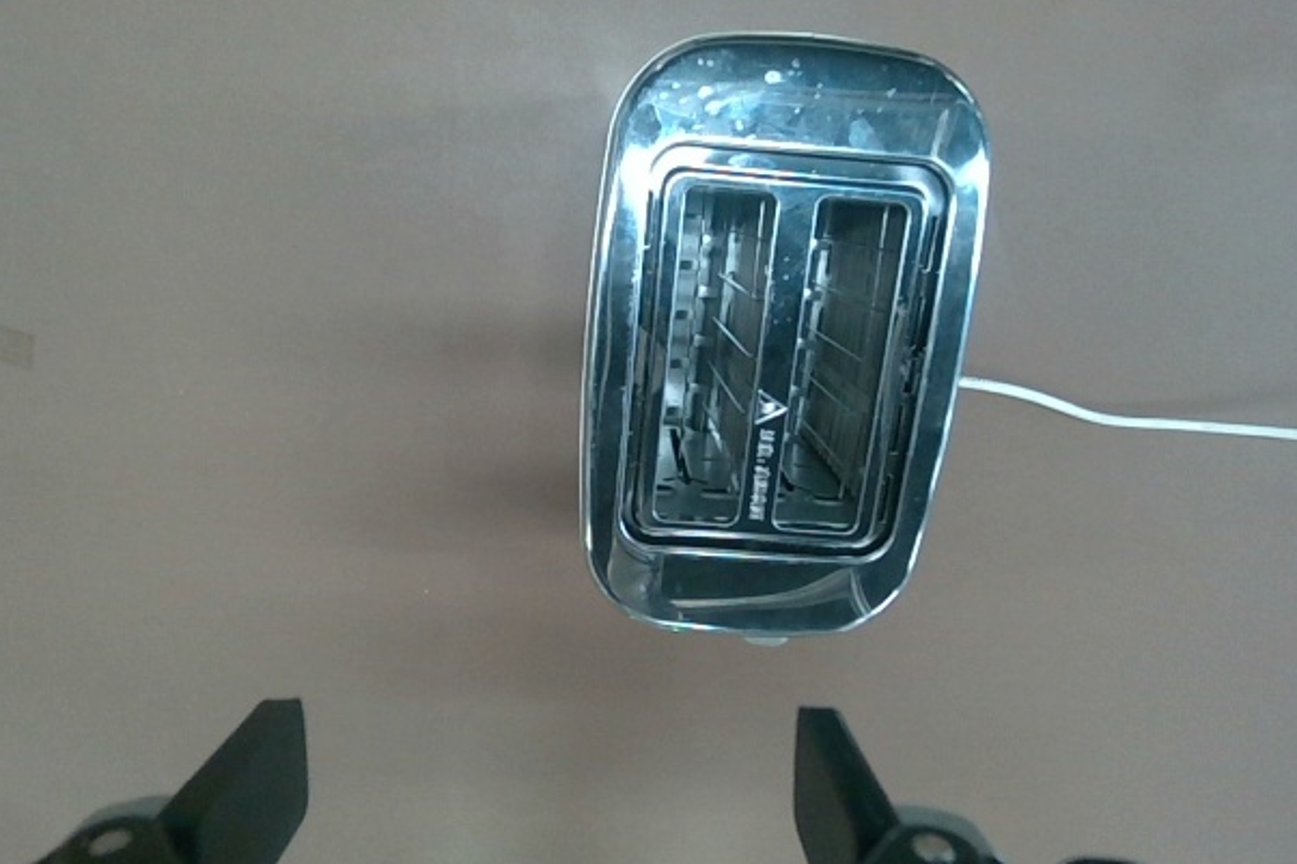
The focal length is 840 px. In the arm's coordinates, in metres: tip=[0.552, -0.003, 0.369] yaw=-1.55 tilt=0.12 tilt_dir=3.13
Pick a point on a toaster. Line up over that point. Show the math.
Toaster: pixel (781, 419)
Going straight down, the gripper lands at: (584, 453)
Error right in the image: about 0.082 m
Error up in the image: about 0.015 m
Image right, in the arm's axes = (cos(yaw), sin(yaw)) = (cos(-1.55), sin(-1.55)) = (0.021, -1.000)
Image up, in the arm's axes = (-sin(yaw), cos(yaw)) = (1.000, 0.021)
Move = error right * image right + error up * image up = 0.082 * (0.021, -1.000) + 0.015 * (1.000, 0.021) = (0.017, -0.082) m
Goal = tip + move = (0.552, -0.003) + (0.017, -0.082) = (0.569, -0.085) m
Distance to move = sqrt(0.017^2 + (-0.082)^2) = 0.084 m
Lined up already (within 0.02 m)? 0.084 >= 0.02, so no
